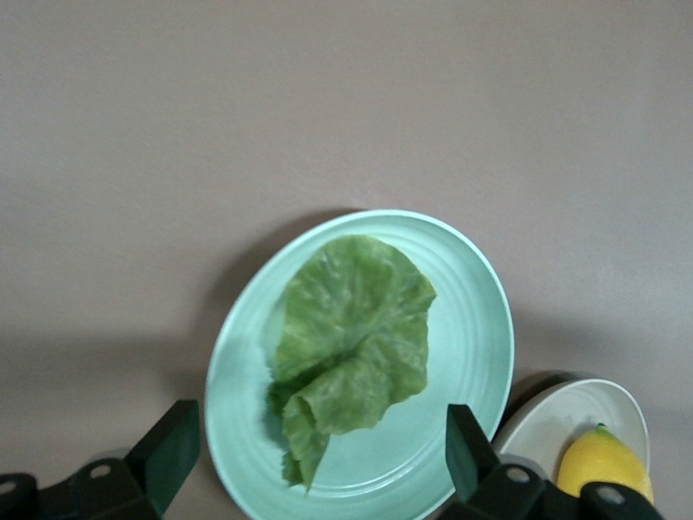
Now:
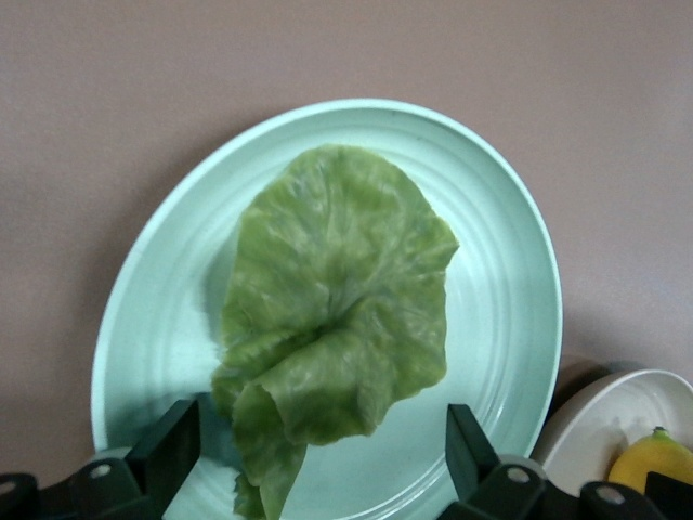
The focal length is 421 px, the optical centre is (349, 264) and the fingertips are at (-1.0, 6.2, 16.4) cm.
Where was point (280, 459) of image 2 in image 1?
[313, 443]
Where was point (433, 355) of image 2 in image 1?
[418, 373]
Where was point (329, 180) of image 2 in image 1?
[344, 257]
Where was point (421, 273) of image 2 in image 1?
[409, 315]
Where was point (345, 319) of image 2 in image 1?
[356, 350]
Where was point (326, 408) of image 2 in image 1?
[344, 410]
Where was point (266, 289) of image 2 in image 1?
[304, 335]
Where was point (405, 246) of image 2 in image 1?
[397, 297]
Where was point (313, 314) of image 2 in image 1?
[334, 347]
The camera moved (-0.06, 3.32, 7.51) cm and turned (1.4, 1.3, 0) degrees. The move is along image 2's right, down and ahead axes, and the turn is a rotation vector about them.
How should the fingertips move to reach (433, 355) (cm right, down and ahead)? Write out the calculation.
Match in image 1: (418, 373)
Lens distortion: small
With the camera's turn undone = (418, 373) rotated by (-1.4, -1.3, 0) degrees = (409, 384)
Shift in y = 384 − 355 = 29 px
Pixels from centre = 384 − 264 = 120 px
Depth = (focal length × move down − pixels from centre × move ahead) ÷ shift = (421 × 3.32 − 120 × 7.51) ÷ 29 = (1397.72 − 901.2) ÷ 29 = 496.52 ÷ 29 = 17.1 cm
Right of the camera = (x − centre x) × depth ÷ focal length = (433 − 349) × 17.1 ÷ 421 = 3.4 cm
Down from the camera = (y − centre y) × depth ÷ focal length = (355 − 264) × 17.1 ÷ 421 = 3.7 cm
From the fingertips = (right, down, depth) − fingertips = (3.4, 3.7, 17.1) − (-1.0, 6.2, 16.4) = (4.4, -2.5, 0.7) cm
Would closing now pinch that exact spot? no
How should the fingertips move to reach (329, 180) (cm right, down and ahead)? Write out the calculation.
Match in image 1: (344, 257)
Lens distortion: small
With the camera's turn undone = (344, 257) rotated by (-1.4, -1.3, 0) degrees = (334, 267)
Shift in y = 267 − 180 = 87 px
Pixels from centre = 267 − 264 = 3 px
Depth = (focal length × move down − pixels from centre × move ahead) ÷ shift = (421 × 3.32 − 3 × 7.51) ÷ 87 = (1397.72 − 22.53) ÷ 87 = 1375.19 ÷ 87 = 15.8 cm
Right of the camera = (x − centre x) × depth ÷ focal length = (329 − 349) × 15.8 ÷ 421 = -0.8 cm
Down from the camera = (y − centre y) × depth ÷ focal length = (180 − 264) × 15.8 ÷ 421 = -3.2 cm
From the fingertips = (right, down, depth) − fingertips = (-0.8, -3.2, 15.8) − (-1.0, 6.2, 16.4) = (0.2, -9.4, -0.6) cm
Would closing now pinch that exact spot? no
